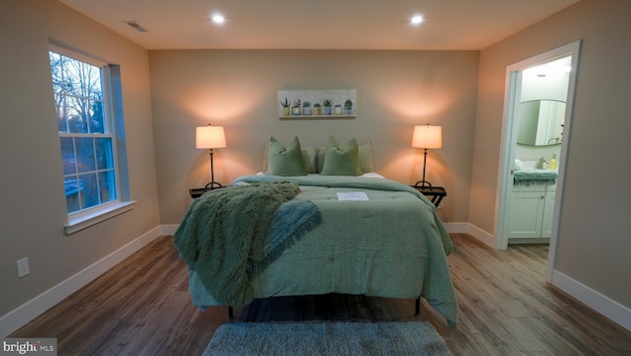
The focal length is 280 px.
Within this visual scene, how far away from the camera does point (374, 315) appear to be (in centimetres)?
197

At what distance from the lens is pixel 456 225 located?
3795 mm

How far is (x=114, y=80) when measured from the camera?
2.96 meters

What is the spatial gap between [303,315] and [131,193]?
2.43 meters

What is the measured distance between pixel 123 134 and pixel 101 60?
29.0 inches

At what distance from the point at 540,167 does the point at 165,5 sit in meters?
4.59

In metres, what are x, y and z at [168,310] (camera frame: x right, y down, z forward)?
(-1.09, 0.99, 2.07)

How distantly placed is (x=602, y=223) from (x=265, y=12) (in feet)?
10.3

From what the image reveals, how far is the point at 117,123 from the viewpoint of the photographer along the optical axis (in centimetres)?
300

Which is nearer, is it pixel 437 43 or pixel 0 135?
pixel 0 135

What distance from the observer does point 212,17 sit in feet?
8.35

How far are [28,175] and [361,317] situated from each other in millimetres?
2559

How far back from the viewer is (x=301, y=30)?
2.86 meters

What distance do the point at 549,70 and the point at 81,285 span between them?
552 centimetres

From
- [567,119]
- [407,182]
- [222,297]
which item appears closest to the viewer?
[222,297]

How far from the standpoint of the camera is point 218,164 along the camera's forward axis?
3671 millimetres

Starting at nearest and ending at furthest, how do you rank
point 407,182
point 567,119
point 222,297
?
point 222,297 < point 567,119 < point 407,182

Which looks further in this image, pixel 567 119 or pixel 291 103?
pixel 291 103

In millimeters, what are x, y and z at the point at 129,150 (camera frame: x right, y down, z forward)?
(-2069, -310, 3096)

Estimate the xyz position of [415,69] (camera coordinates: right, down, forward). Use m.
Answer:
(1.28, -1.39, 3.55)

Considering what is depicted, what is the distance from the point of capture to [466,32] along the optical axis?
9.54 ft

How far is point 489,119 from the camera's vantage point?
3351mm
